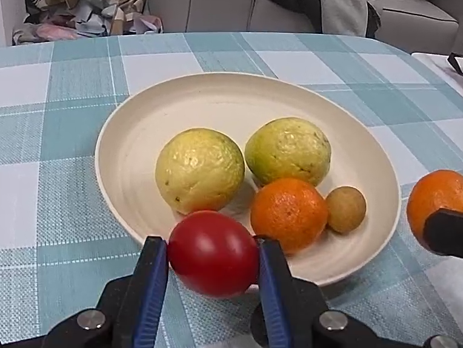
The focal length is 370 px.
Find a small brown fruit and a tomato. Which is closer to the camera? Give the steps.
Small brown fruit: at (345, 202), depth: about 20.5 cm
Tomato: at (214, 257), depth: about 11.6 cm
Comparison: 11.6 < 20.5
Answer: tomato
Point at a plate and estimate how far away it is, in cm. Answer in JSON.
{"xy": [234, 104], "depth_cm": 30.4}
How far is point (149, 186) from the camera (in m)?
0.231
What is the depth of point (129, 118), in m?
0.258
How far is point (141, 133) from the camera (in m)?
0.261
